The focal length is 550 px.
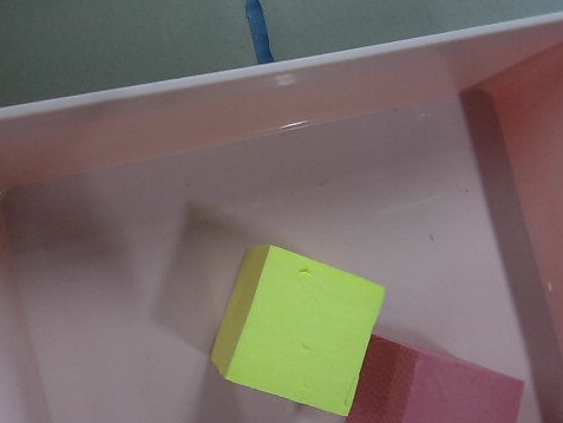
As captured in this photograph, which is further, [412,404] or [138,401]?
[138,401]

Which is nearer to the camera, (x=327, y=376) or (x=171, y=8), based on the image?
(x=327, y=376)

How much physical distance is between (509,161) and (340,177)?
0.12m

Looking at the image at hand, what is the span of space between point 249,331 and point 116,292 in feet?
0.28

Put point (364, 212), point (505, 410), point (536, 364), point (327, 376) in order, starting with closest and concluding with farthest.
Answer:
point (327, 376)
point (505, 410)
point (364, 212)
point (536, 364)

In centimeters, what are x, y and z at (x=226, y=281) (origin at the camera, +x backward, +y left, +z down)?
(-30.6, 3.1, 3.9)

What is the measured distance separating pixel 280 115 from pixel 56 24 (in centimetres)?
13.2

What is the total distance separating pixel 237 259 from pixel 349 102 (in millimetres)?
107

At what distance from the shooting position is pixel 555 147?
326mm

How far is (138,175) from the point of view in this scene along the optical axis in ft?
0.98

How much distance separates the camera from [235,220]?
0.31 metres

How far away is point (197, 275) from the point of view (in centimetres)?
30.2

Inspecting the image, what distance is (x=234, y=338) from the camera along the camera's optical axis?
257 millimetres

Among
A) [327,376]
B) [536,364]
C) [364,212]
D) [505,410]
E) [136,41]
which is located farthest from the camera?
[536,364]

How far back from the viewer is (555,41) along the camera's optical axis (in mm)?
291

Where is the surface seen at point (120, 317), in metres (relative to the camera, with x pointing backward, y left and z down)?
(-0.290, 0.085, 0.056)

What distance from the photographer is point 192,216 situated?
30.4cm

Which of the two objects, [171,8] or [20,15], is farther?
[171,8]

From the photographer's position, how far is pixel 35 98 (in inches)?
11.41

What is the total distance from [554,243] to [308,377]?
0.625 feet

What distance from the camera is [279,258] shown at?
253 millimetres

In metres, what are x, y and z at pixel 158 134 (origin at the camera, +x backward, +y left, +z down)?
(-0.262, 0.059, -0.037)

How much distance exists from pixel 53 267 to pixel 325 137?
0.550ft
